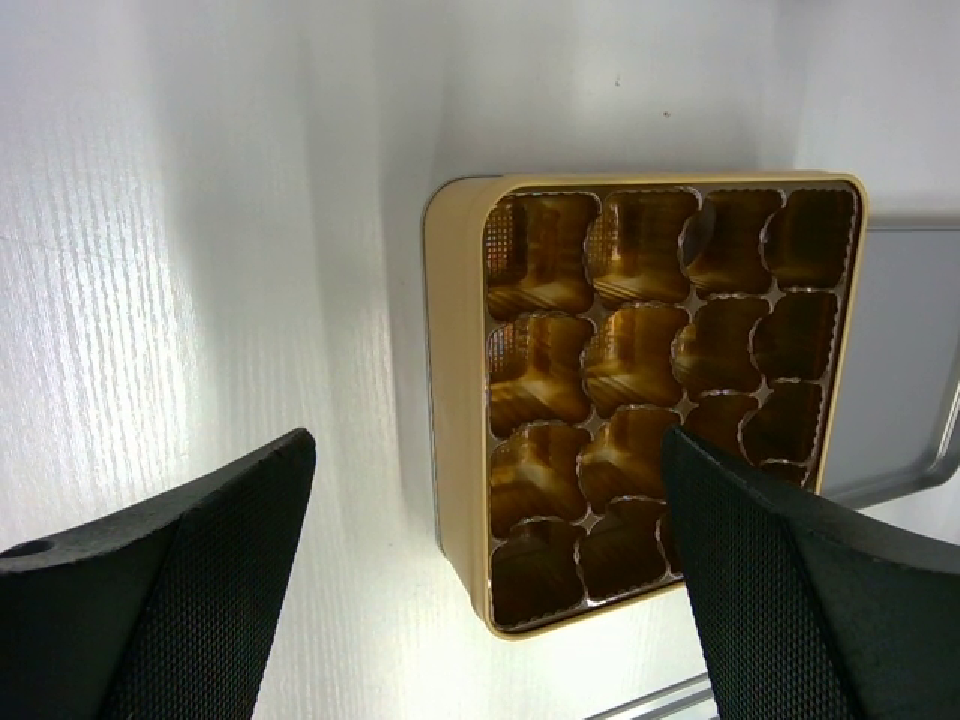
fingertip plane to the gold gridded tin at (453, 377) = 0.057 metres
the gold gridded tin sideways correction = 0.011 metres left
